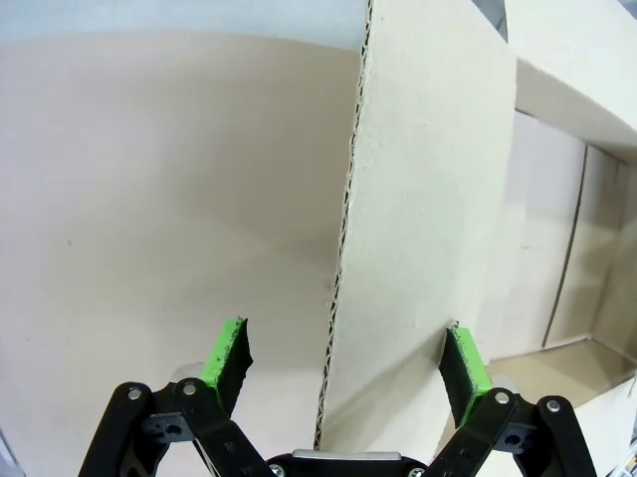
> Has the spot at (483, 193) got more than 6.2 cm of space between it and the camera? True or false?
true
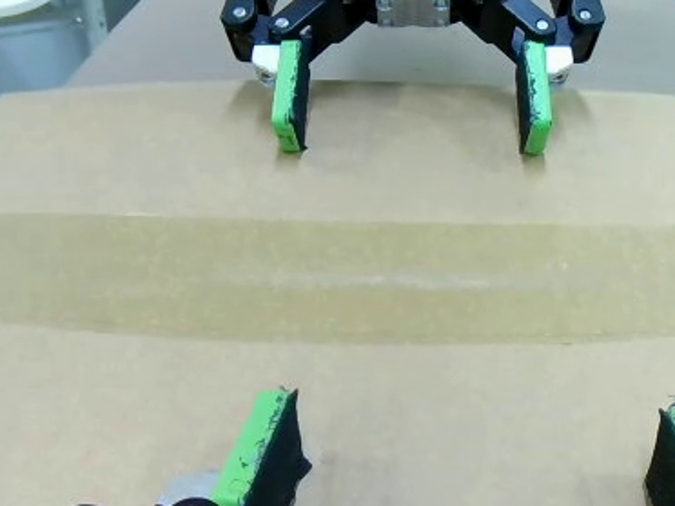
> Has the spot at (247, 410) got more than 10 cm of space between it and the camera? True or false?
true
